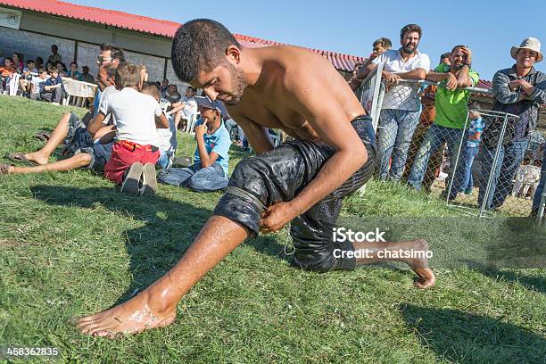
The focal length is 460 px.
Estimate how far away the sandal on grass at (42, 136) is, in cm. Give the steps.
Endpoints: (34, 135), (50, 135)
Real size ≈ 21.0 cm
Size in the image = 50 - 34 = 16 px
Distance = focal length × real size / size in the image = 460 × 21.0 / 16 = 603.8 cm
